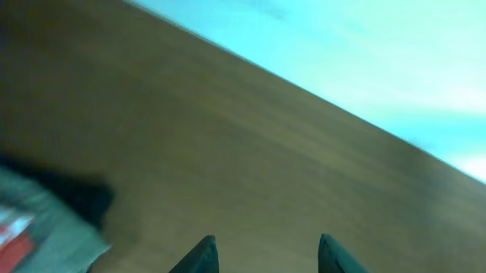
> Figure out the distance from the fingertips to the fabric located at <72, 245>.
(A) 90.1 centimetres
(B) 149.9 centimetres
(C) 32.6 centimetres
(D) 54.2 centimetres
C
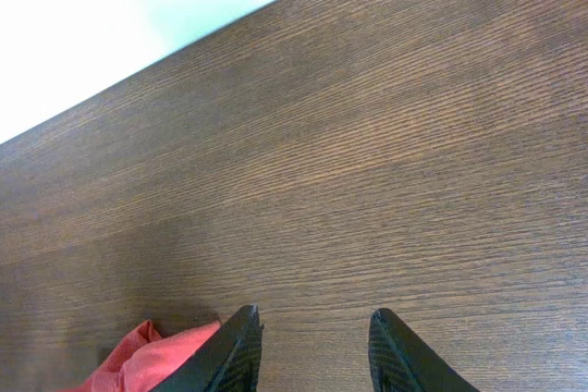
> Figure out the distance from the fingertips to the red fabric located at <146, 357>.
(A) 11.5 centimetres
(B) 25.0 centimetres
B
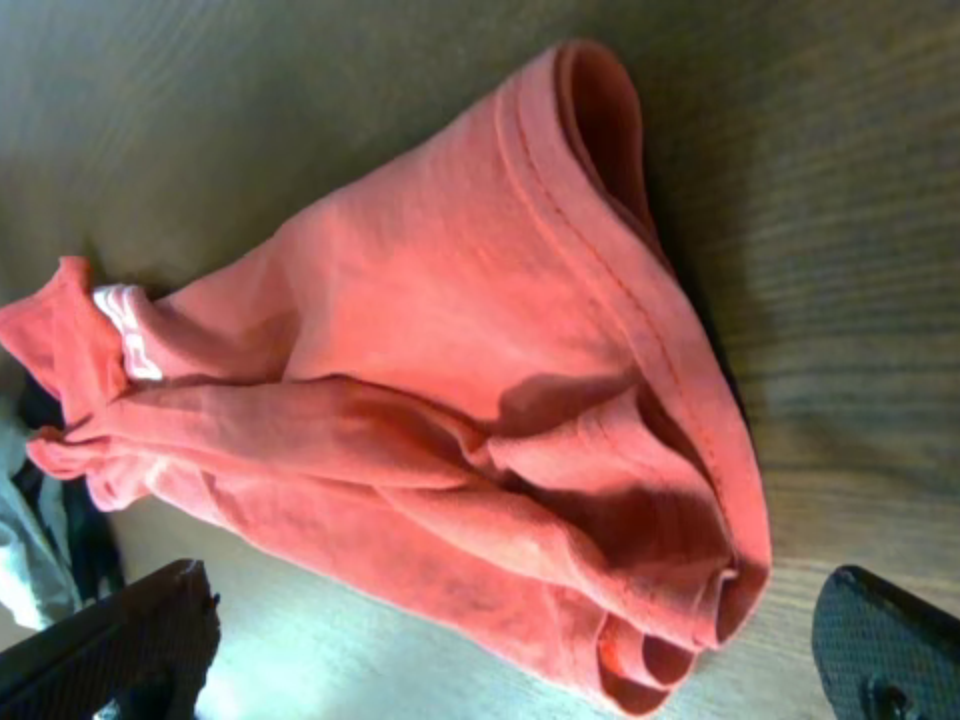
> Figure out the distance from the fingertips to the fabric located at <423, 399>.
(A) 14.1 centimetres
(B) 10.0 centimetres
B
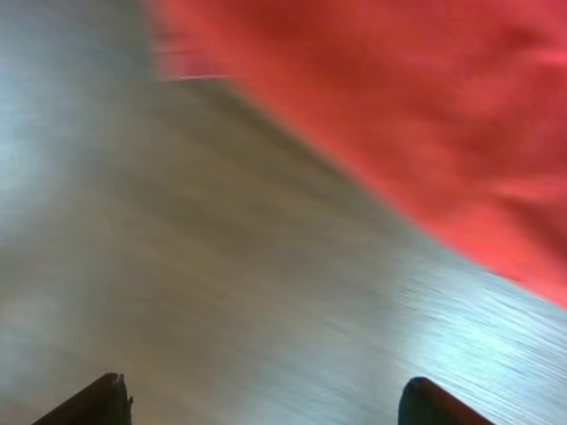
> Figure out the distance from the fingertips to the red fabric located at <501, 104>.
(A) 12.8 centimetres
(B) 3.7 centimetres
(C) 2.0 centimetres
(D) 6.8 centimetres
A
